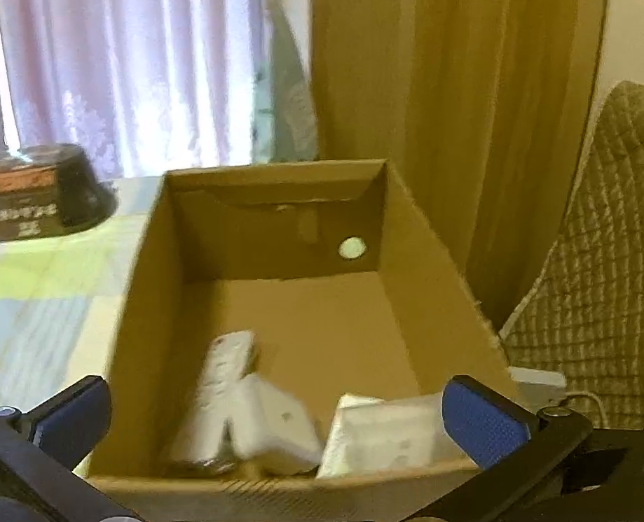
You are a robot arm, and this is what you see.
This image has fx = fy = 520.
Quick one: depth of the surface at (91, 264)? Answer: approx. 554 millimeters
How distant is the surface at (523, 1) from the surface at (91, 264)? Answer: approx. 712 millimeters
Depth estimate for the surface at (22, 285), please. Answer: approx. 515 millimeters
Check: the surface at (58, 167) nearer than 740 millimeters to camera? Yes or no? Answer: yes
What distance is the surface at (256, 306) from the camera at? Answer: approx. 504 millimeters
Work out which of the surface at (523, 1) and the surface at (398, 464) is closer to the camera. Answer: the surface at (398, 464)
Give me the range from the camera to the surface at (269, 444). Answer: approx. 315 millimeters
